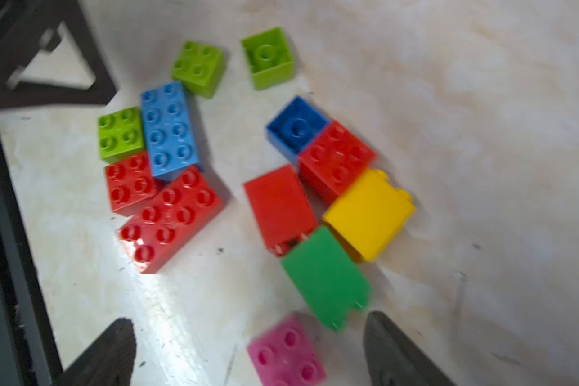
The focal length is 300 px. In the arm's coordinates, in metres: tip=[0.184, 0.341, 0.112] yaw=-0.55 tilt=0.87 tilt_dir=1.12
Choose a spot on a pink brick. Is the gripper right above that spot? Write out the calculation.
Pink brick: at (285, 361)
Going straight down, the gripper lands at: (269, 317)
Gap right in the image ≈ 0.009 m
Gap up in the image ≈ -0.019 m
Image right, in the arm's axes = (cos(yaw), sin(yaw)) = (cos(-0.55), sin(-0.55)) = (0.853, -0.523)
Image up, in the arm's axes = (-sin(yaw), cos(yaw)) = (0.523, 0.853)
Move = gap right · image right + gap up · image up = 0.009 · (0.853, -0.523) + (-0.019) · (0.523, 0.853) = (-0.002, -0.021) m
Goal = tip + move = (0.184, 0.341) + (-0.002, -0.021) = (0.182, 0.320) m
Length of the move = √((-0.002)² + (-0.021)²) = 0.021 m
Lined up (within 0.02 m)? 0.021 ≥ 0.02, so no
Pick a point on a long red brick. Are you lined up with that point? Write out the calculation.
Long red brick: at (169, 217)
Going straight down, the gripper lands at: (269, 317)
Gap right in the image ≈ -0.062 m
Gap up in the image ≈ 0.053 m
Image right, in the arm's axes = (cos(yaw), sin(yaw)) = (cos(-0.55), sin(-0.55)) = (0.853, -0.523)
Image up, in the arm's axes = (-sin(yaw), cos(yaw)) = (0.523, 0.853)
Move = gap right · image right + gap up · image up = -0.062 · (0.853, -0.523) + 0.053 · (0.523, 0.853) = (-0.025, 0.078) m
Goal = tip + move = (0.184, 0.341) + (-0.025, 0.078) = (0.159, 0.419) m
Length of the move = √((-0.025)² + 0.078²) = 0.082 m
Lined up (within 0.02 m)? 0.082 ≥ 0.02, so no
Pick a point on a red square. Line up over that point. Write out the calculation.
Red square: at (130, 182)
Going straight down, the gripper lands at: (269, 317)
Gap right in the image ≈ -0.091 m
Gap up in the image ≈ 0.076 m
Image right, in the arm's axes = (cos(yaw), sin(yaw)) = (cos(-0.55), sin(-0.55)) = (0.853, -0.523)
Image up, in the arm's axes = (-sin(yaw), cos(yaw)) = (0.523, 0.853)
Move = gap right · image right + gap up · image up = -0.091 · (0.853, -0.523) + 0.076 · (0.523, 0.853) = (-0.038, 0.112) m
Goal = tip + move = (0.184, 0.341) + (-0.038, 0.112) = (0.146, 0.453) m
Length of the move = √((-0.038)² + 0.112²) = 0.118 m
Already lined up (within 0.02 m)? 0.118 ≥ 0.02, so no
